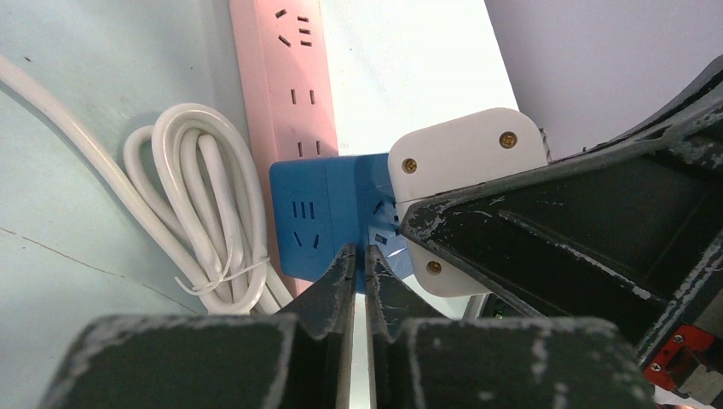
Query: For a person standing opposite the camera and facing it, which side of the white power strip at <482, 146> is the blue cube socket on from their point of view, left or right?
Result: right
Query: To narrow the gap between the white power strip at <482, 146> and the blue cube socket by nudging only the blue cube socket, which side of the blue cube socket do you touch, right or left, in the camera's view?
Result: left
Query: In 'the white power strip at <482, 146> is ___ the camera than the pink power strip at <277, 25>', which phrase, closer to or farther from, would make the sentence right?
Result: closer to
